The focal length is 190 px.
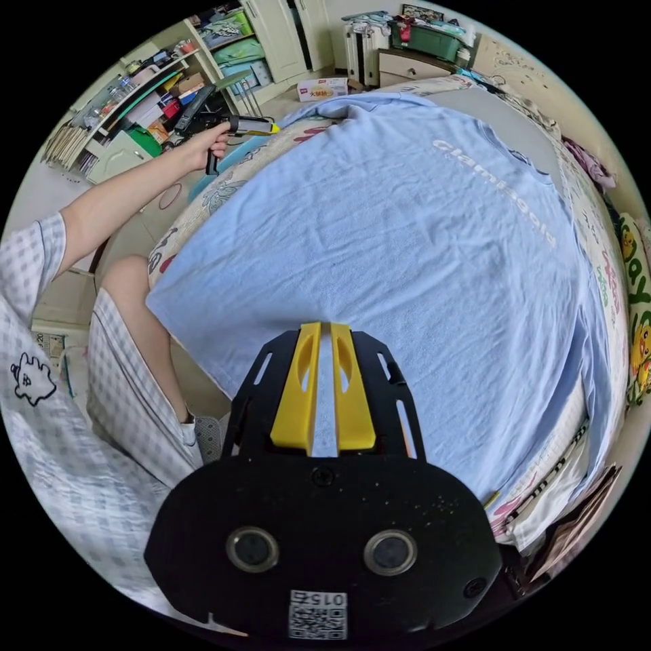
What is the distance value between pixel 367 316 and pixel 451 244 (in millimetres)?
149

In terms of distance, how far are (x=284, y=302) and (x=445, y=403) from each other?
0.224 metres

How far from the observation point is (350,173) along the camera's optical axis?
0.719 ft

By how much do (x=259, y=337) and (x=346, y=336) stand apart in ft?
0.455

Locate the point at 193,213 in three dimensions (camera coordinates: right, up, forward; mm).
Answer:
(-253, 220, 265)

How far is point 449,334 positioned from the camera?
0.197 metres

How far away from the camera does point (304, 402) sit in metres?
0.072

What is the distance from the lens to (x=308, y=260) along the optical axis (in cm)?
21.5

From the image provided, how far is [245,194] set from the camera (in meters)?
0.226

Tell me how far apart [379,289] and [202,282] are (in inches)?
9.07

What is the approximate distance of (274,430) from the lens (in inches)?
2.44

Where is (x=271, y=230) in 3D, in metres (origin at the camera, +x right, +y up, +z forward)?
(-0.074, 0.130, 0.222)

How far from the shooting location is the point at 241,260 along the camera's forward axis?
0.221m

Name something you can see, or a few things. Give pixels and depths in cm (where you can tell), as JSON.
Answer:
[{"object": "light blue long sleeve", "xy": [380, 237], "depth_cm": 21.0}, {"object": "folded white garment", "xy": [549, 488]}]

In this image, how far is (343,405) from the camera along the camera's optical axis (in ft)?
0.233
